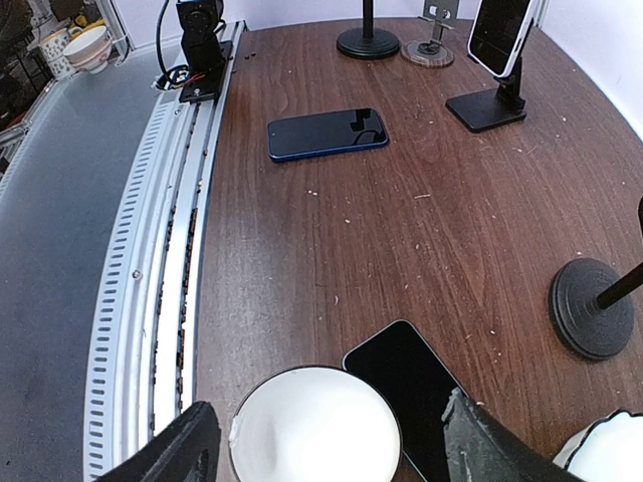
I need to move sideways to line up with the bowl located at column 315, row 427, and the move is 9 mm to the left.
The bowl located at column 315, row 427 is at a depth of 198 mm.
Seen from the wrist camera, the bowl located at column 315, row 427 sits off the gripper axis vertically, at 104 mm down.
